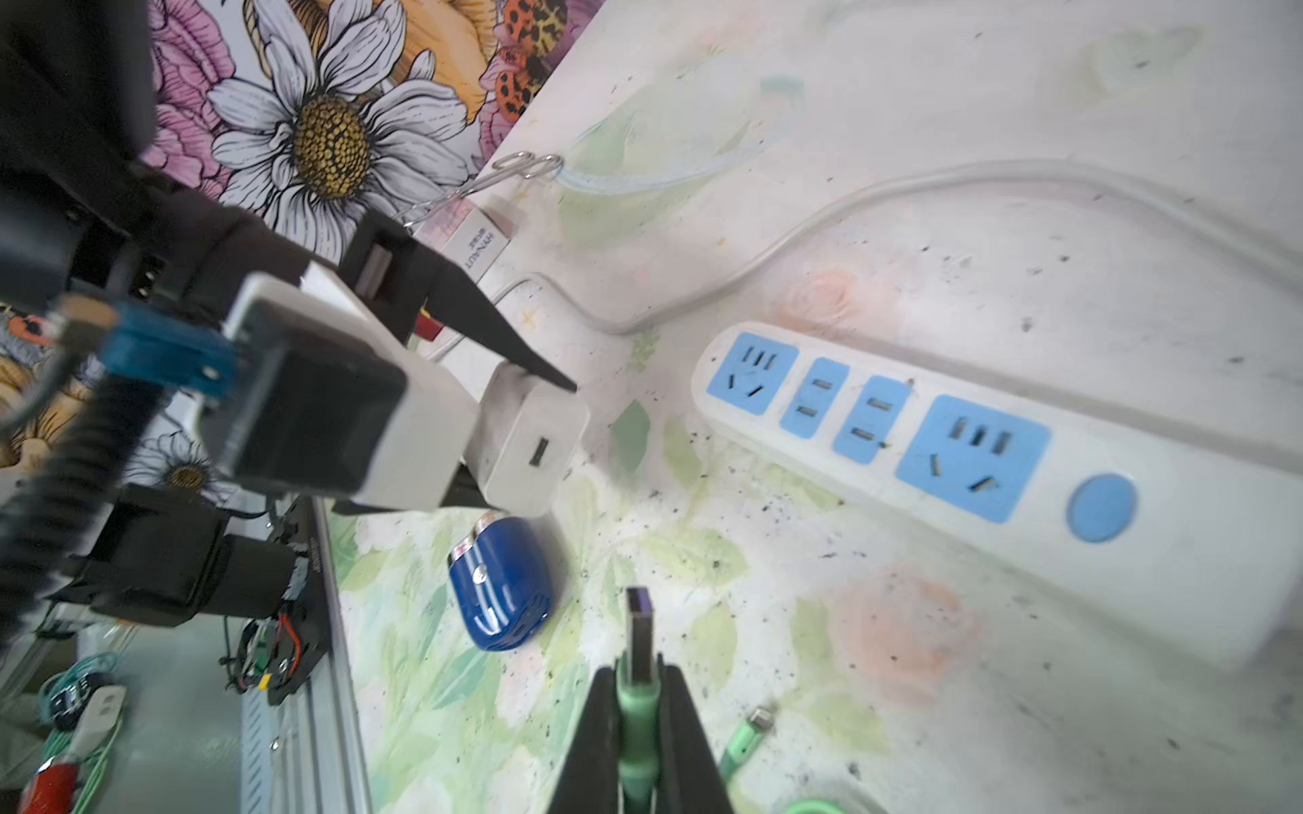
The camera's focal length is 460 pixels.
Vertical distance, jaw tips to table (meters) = 0.117
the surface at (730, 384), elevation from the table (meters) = 0.029
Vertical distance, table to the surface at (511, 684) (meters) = 0.000
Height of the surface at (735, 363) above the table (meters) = 0.029
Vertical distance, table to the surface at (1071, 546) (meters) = 0.029
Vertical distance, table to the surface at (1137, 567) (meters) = 0.029
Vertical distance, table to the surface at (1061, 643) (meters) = 0.000
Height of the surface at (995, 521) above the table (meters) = 0.028
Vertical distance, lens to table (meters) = 0.208
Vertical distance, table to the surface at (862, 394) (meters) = 0.028
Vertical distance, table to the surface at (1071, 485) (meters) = 0.029
